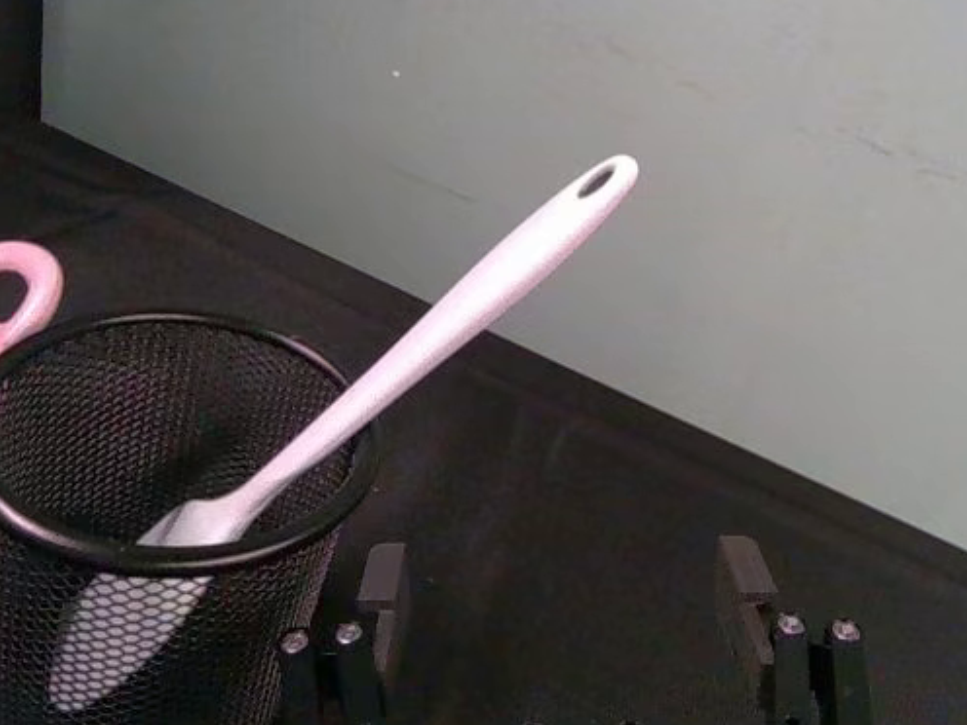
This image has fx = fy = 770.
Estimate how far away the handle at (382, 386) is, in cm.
19.6
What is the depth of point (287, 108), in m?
0.779
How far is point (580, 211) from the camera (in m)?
0.182
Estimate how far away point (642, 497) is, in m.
0.365
